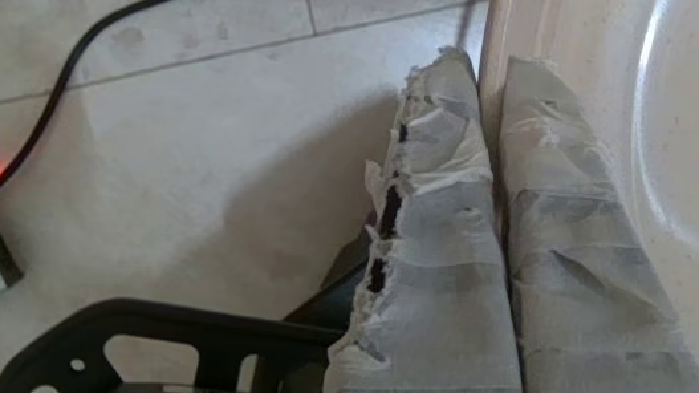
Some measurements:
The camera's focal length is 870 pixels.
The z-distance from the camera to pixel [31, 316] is 79.6cm.
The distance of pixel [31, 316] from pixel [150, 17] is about 28.5cm.
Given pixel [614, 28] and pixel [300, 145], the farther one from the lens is pixel [300, 145].
